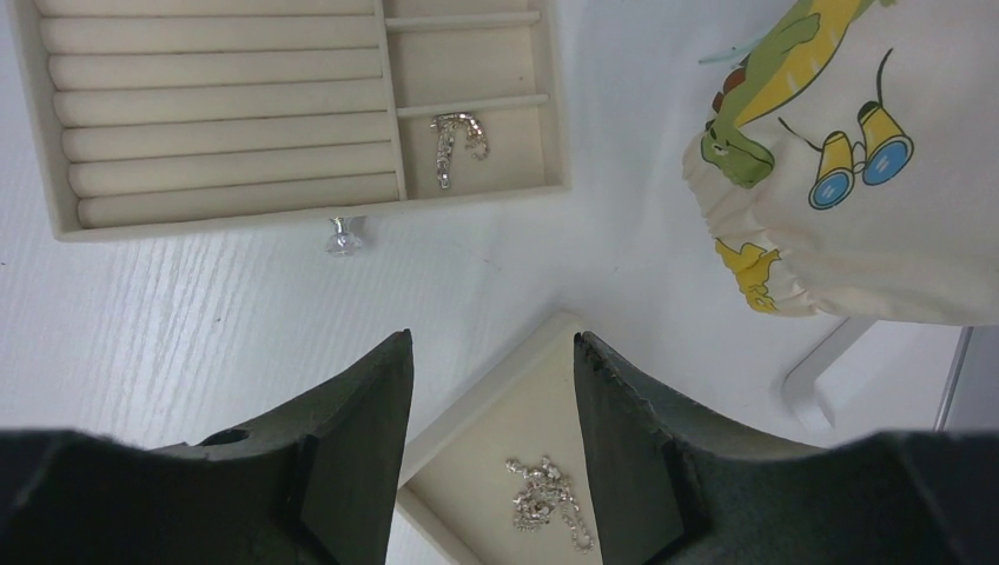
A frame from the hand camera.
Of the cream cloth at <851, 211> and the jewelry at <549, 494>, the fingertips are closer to the cream cloth.
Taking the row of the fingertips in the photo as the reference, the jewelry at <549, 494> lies below it.
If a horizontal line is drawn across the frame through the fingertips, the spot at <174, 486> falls below it.
